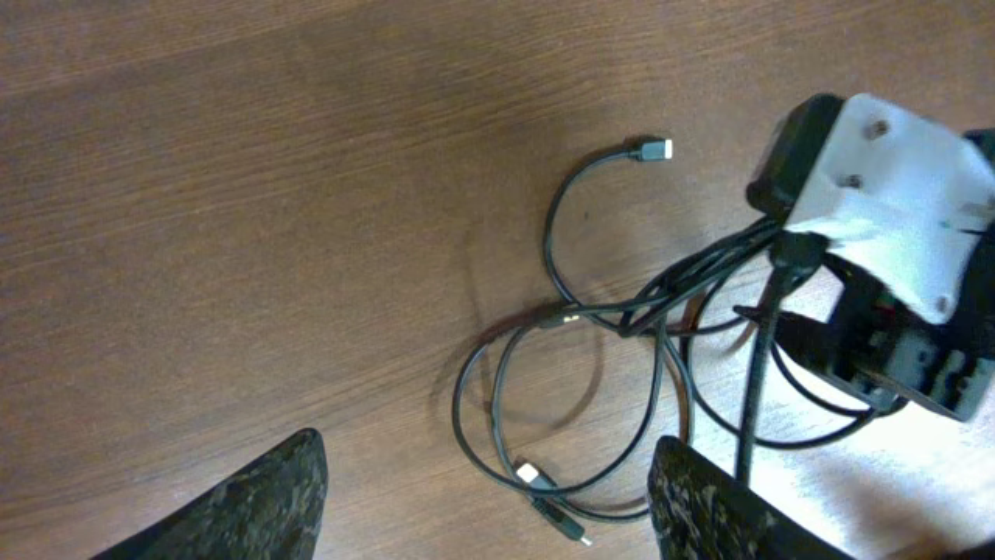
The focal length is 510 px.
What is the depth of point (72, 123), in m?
0.33
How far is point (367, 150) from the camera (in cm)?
35.2
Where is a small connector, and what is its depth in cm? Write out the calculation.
Pixel: (655, 150)
Endpoints: (631, 150), (672, 150)
Span in the image = 672 - 631 = 41 px
Physical span ≈ 3.0 cm
Depth = focal length · physical span / span in the image = 510 · 3.0 / 41 = 37.3 cm
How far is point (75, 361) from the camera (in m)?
0.34
